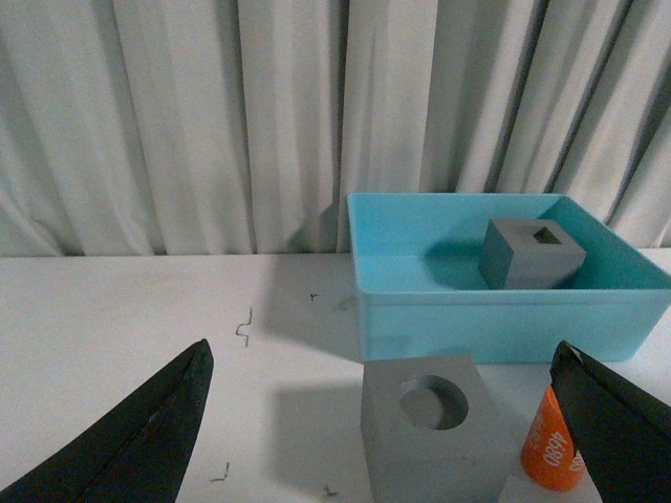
Q: In the photo, does the blue box near (525, 324) appear to the left of the hand? Answer yes or no.
A: No.
Q: From the fingertips, how far forward (along the gripper axis) is the square-recess cube near (529, 254)? A rough figure will do. Spell it out.
A: Three hundred forty-two millimetres.
Q: I need to center on the square-recess cube near (529, 254). Shift left or right?
A: Right.
Q: I need the approach-axis distance from the fingertips to the blue box near (525, 324). A rough figure will do. Spell it out.
A: Two hundred forty-five millimetres.
